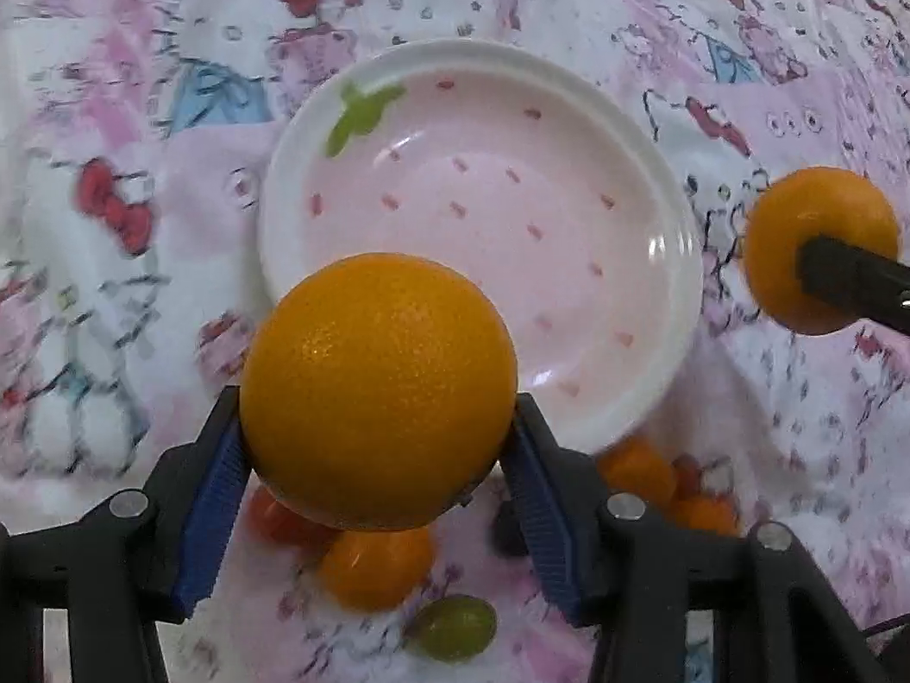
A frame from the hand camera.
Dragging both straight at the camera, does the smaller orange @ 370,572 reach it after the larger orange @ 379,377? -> yes
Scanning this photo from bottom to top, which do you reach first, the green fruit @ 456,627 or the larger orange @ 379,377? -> the green fruit
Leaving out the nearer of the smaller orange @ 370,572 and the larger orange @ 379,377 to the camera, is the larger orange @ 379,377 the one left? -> no
